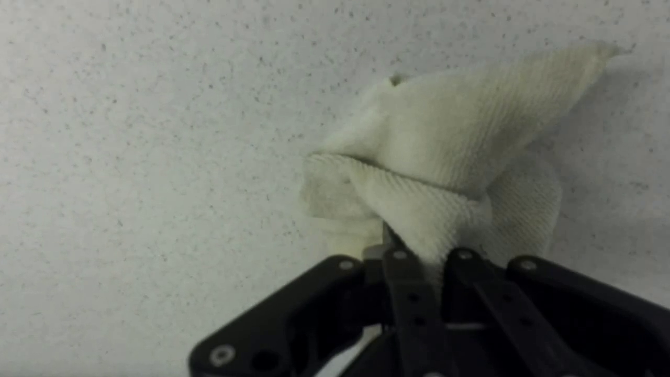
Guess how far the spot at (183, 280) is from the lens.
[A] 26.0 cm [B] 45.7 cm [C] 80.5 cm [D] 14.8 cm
[A]
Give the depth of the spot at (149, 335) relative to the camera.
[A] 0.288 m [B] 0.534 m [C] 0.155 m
[A]
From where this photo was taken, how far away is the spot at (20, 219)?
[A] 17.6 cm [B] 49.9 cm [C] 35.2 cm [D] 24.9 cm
[D]
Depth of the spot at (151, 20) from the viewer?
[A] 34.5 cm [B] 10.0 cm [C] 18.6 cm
[C]
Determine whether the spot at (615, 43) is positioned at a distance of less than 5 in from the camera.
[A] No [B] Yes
[A]
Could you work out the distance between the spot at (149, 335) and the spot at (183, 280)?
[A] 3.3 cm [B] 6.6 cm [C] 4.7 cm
[B]
